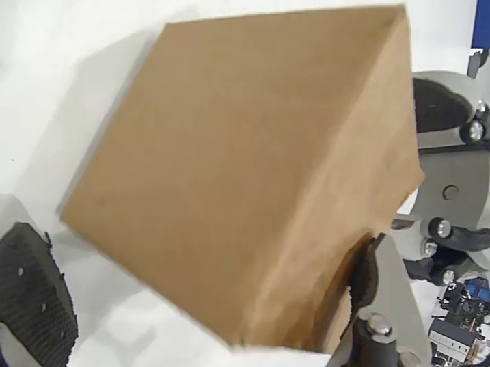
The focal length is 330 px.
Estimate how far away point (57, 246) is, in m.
0.119
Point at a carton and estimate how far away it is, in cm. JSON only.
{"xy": [249, 175], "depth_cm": 8.1}
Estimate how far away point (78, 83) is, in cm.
10.7
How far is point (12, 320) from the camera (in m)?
0.080
